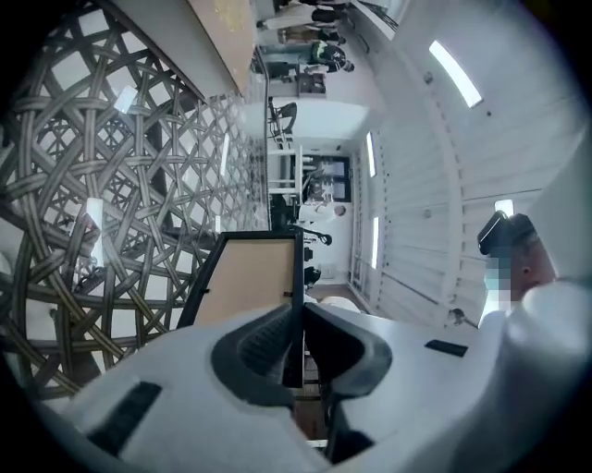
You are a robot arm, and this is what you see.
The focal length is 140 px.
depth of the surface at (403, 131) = 212.1 centimetres
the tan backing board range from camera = 12.3 centimetres
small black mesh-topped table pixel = not in this picture
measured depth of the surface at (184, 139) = 10.7 centimetres
